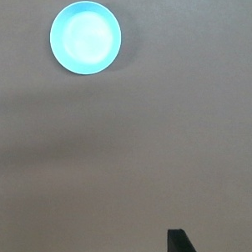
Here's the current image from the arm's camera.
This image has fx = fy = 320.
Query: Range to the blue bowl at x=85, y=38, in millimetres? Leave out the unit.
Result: 573
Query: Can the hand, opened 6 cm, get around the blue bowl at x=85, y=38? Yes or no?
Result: No
